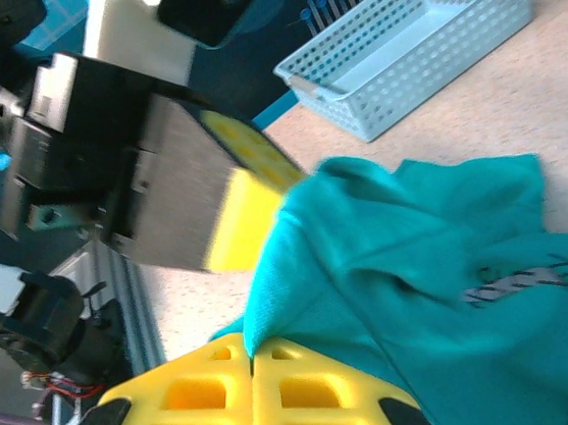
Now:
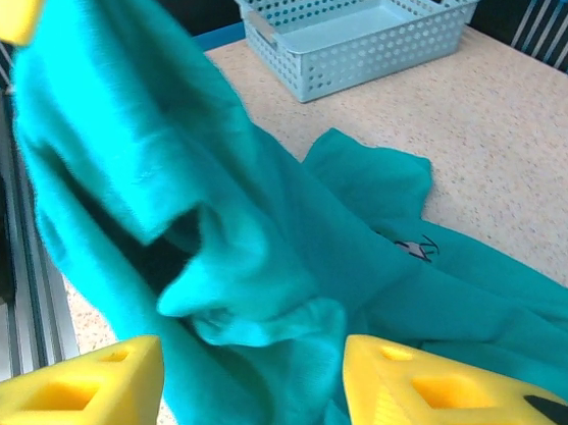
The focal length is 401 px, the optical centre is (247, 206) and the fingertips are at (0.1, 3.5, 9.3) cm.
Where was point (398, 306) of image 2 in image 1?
[545, 352]
